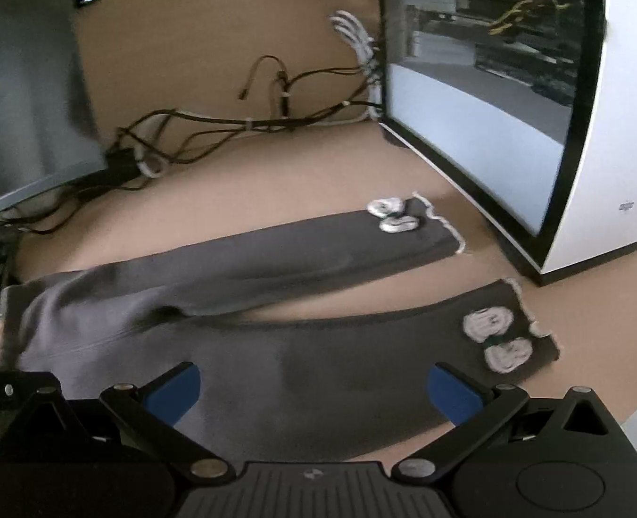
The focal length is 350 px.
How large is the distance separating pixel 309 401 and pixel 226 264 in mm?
147

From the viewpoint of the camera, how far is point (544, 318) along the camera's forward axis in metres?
0.244

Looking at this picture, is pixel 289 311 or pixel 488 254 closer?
pixel 289 311

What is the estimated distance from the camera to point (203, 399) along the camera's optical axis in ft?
0.686

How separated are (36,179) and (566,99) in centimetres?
49.7

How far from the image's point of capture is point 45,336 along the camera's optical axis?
0.240 meters

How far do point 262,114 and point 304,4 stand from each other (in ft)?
0.630

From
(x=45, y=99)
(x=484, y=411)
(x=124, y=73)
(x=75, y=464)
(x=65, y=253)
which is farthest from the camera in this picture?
(x=124, y=73)

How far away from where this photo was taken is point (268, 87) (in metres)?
0.502

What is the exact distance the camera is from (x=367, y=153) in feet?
1.569

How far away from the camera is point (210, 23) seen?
1.376 feet

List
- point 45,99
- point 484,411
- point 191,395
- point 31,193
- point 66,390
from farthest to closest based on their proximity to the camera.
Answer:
point 31,193
point 45,99
point 66,390
point 191,395
point 484,411

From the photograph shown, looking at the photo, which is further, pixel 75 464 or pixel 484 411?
pixel 484 411

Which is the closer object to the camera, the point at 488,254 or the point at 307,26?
the point at 488,254

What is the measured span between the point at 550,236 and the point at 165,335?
0.306m

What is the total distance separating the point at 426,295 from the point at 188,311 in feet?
0.609

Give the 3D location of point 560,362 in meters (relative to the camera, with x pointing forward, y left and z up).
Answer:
(0.212, -0.182, -0.075)

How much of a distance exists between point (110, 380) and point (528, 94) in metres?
0.382

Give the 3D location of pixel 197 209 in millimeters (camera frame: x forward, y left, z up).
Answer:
(397, 141, 59)

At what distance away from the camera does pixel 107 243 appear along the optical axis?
36.6cm

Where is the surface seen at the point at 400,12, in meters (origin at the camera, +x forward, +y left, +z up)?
(0.370, -0.105, 0.321)

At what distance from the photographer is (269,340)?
243 millimetres

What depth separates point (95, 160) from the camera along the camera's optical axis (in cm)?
30.7
